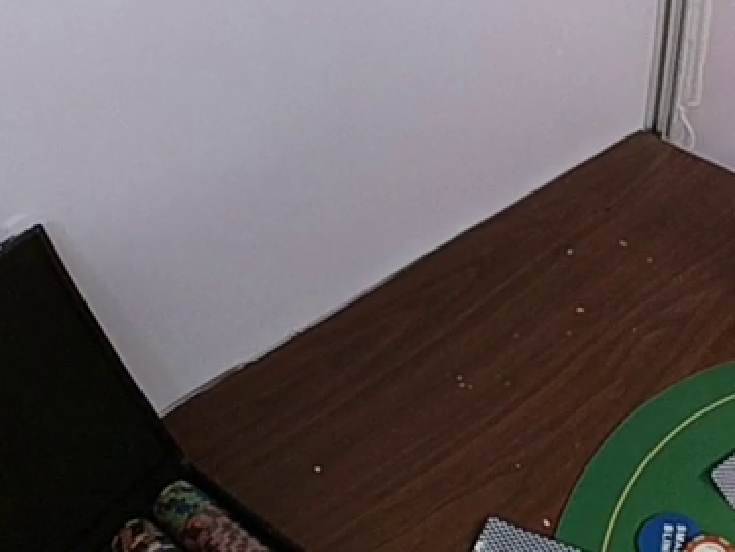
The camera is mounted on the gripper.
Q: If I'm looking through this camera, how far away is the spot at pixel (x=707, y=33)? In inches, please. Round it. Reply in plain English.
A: Seen from the camera, the spot at pixel (x=707, y=33) lies at a depth of 30 in.
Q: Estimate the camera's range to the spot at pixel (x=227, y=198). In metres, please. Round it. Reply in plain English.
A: Relative to the camera, the spot at pixel (x=227, y=198) sits at a depth of 0.54 m.
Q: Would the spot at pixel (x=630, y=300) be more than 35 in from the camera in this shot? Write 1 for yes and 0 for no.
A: 0
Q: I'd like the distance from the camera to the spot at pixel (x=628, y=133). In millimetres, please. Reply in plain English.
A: The spot at pixel (x=628, y=133) lies at roughly 843 mm from the camera.
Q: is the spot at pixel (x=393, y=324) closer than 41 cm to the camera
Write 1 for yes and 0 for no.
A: 0
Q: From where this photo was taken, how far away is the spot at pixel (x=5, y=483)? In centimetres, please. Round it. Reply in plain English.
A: From the viewpoint of this photo, the spot at pixel (x=5, y=483) is 41 cm away.
